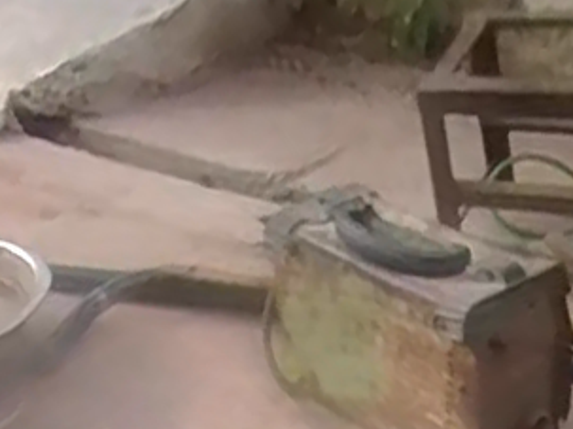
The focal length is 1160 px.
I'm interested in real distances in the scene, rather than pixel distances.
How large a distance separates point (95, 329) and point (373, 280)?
17.54 inches

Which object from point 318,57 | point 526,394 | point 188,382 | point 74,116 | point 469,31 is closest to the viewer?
point 526,394

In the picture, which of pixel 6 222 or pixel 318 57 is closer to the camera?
pixel 6 222

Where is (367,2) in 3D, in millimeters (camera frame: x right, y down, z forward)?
(167, -440, 2479)

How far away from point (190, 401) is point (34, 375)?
0.212 meters

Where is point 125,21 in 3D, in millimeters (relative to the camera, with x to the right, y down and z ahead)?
(-319, -382, 2314)

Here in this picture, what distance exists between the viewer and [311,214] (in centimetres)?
119.6

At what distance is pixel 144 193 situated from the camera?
196.6cm

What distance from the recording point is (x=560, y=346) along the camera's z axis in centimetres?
112.3

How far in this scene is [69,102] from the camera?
228.6cm

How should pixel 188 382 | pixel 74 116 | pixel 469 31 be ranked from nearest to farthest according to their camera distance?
pixel 188 382
pixel 469 31
pixel 74 116

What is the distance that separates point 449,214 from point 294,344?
1.262 feet

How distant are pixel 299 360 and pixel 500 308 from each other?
27.1 centimetres

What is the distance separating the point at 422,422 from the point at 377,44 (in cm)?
151.4

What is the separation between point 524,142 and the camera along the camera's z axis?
1834 mm

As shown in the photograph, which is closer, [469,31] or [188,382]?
[188,382]

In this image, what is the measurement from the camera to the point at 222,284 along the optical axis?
1431 mm

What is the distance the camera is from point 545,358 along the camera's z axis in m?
1.100

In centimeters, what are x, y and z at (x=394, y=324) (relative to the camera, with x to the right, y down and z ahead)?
(9.9, 10.2, 108.6)

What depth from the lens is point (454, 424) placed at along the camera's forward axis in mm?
1067

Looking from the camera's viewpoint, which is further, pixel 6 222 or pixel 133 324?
pixel 6 222

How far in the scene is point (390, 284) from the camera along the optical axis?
3.568 ft

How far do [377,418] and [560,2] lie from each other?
4.562ft
